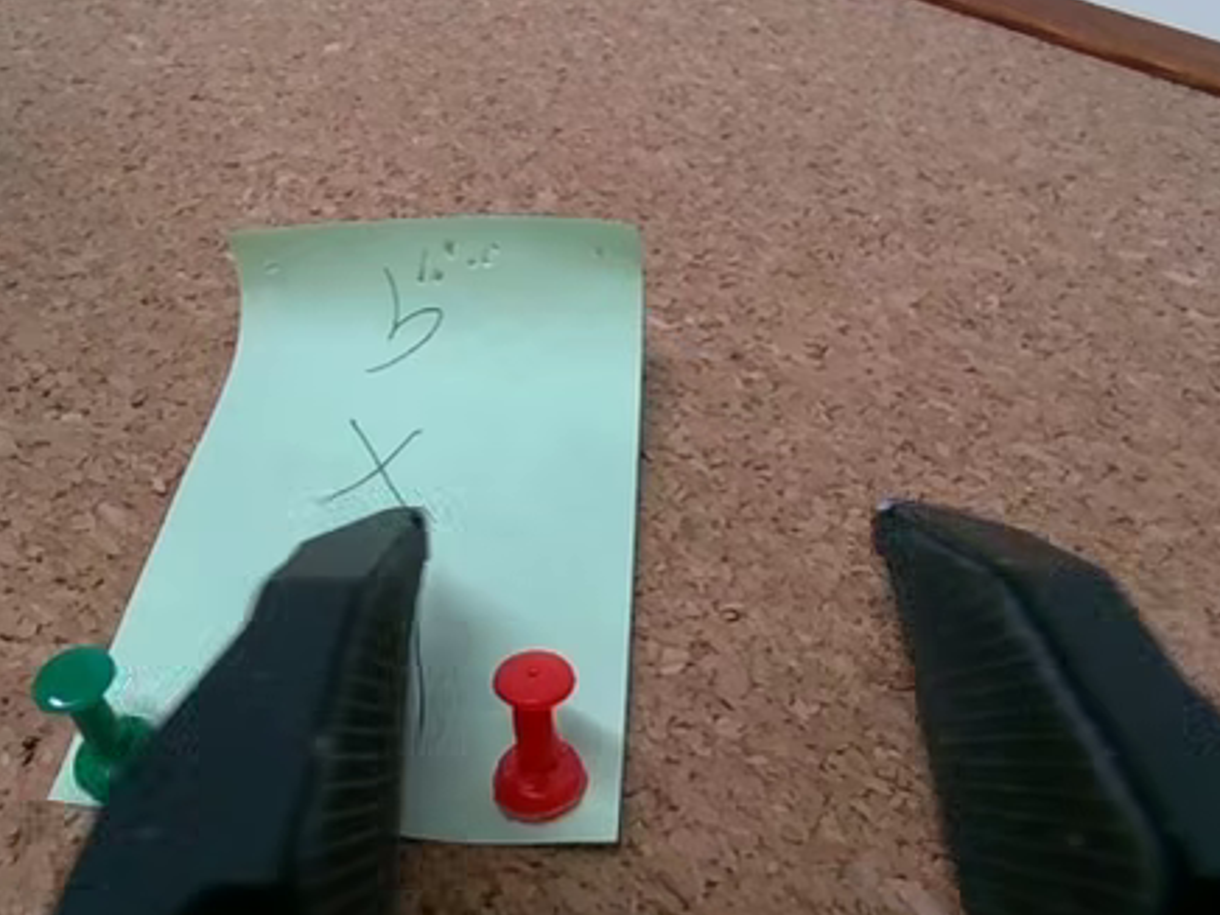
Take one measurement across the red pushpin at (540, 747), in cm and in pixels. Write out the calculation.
Real span ≈ 1.4 cm
Edges: (540, 650), (540, 821)
Span in the image = 821 - 650 = 171 px
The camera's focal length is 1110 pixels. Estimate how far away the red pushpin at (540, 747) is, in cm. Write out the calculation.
Depth = focal length * real span / span in the image = 1110 * 1.4 / 171 = 9.1 cm
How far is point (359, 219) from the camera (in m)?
0.159
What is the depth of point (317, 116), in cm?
17.9
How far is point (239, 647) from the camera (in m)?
0.082
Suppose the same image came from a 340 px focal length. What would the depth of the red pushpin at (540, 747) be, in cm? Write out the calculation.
Depth = focal length * real span / span in the image = 340 * 1.4 / 171 = 2.8 cm
